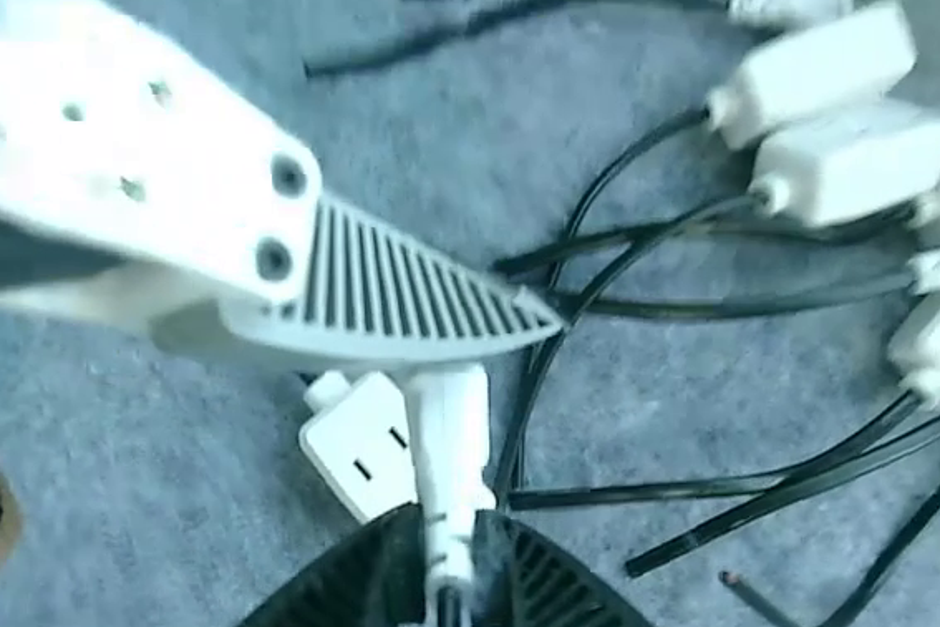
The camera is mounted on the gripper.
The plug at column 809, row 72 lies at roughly 0.205 metres from the camera.
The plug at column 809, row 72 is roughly 0.023 metres across.
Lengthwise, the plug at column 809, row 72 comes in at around 0.060 metres.
